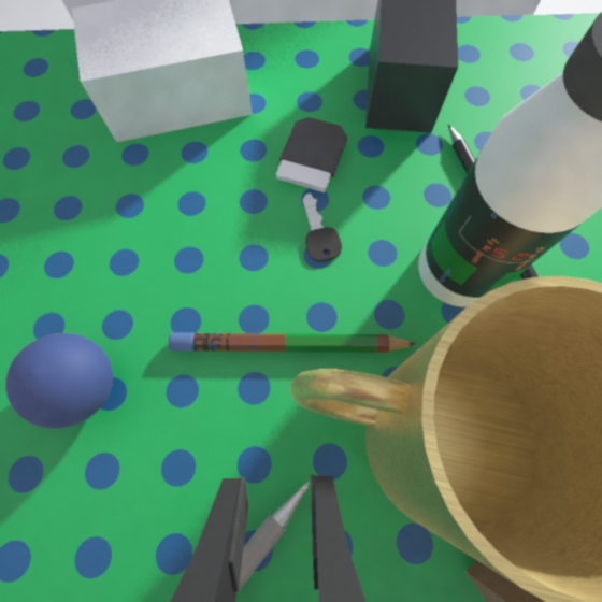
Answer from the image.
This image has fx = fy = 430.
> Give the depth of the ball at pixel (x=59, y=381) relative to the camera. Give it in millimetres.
About 179 mm.
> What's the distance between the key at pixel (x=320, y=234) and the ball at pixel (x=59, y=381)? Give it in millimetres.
About 146 mm.
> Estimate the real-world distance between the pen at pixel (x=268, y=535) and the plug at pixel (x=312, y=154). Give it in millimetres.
About 202 mm.
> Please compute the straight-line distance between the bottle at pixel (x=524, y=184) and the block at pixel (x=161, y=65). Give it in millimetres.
About 190 mm.
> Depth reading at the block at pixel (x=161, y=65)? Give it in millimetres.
About 227 mm.
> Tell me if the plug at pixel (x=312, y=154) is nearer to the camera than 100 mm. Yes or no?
No.
